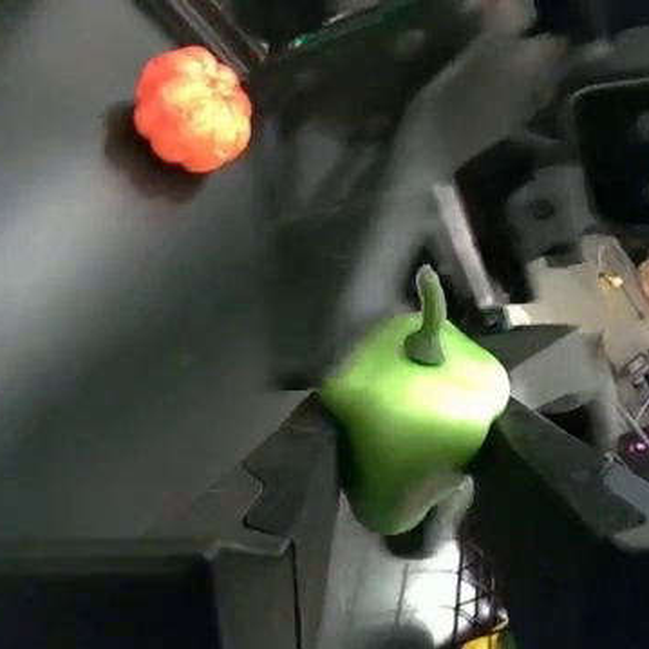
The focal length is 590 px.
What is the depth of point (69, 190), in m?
0.34
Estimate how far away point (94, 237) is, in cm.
34.2
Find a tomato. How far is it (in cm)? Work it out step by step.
Position in the image: (194, 107)
Opposite edges: (143, 136), (240, 83)
Size in pixels = √((240 − 143)² + (136 − 83)²) = 111 px
True size ≈ 7.5 cm
Distance = focal length × true size / size in pixels = 590 × 7.5 / 111 = 39.9 cm
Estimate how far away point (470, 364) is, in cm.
9.7
